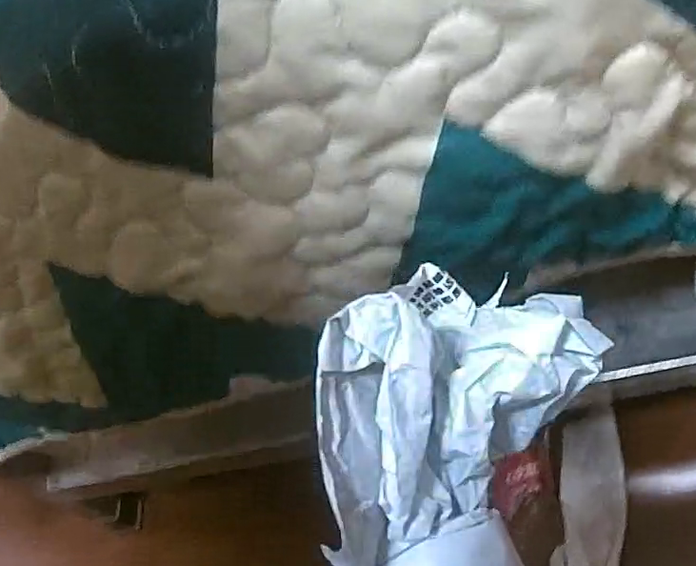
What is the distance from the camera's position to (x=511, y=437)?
0.145 meters

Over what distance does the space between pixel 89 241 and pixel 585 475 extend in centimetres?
32.9

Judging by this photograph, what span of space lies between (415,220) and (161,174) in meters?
0.079

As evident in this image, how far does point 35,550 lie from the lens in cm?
64.7

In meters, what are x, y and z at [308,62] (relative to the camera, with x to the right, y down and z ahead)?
(-0.011, -0.057, 0.175)

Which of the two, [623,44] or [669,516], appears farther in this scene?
[669,516]

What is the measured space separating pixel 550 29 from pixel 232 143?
3.57 inches

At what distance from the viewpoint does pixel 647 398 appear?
43.1cm

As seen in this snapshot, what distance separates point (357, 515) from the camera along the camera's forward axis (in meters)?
0.135

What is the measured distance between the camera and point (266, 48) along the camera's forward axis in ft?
0.567

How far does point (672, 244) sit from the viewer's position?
26.8 centimetres

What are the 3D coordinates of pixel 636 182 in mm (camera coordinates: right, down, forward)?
(91, -35, 214)

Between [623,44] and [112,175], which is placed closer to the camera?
[623,44]

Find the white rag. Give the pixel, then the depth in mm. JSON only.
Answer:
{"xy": [592, 516], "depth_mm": 393}

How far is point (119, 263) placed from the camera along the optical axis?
0.237 meters

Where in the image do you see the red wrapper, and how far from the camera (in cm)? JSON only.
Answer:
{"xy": [523, 477], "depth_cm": 41.1}

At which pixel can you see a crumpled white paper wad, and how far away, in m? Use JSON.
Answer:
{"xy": [453, 432], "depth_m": 0.139}

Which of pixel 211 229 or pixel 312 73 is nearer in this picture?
pixel 312 73

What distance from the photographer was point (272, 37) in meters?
0.170

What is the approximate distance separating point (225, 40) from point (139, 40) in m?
0.024
